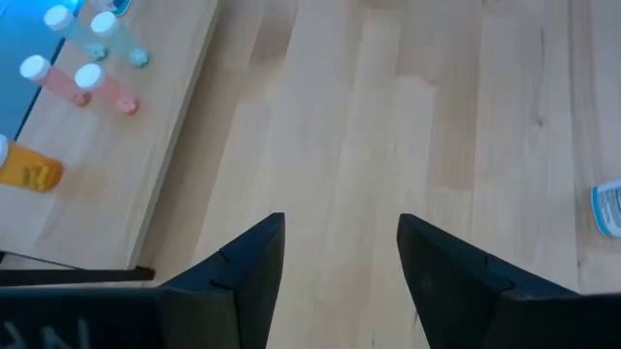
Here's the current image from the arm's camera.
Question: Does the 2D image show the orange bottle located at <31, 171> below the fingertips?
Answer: no

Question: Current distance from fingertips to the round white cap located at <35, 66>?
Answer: 38.1 cm

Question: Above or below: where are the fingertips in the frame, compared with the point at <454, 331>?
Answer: above

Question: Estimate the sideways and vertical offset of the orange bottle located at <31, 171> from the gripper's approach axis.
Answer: left 30.3 cm; down 4.8 cm

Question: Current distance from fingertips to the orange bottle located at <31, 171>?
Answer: 37.0 cm

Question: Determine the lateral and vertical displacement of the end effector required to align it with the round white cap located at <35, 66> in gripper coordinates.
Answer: left 29.3 cm; up 5.4 cm

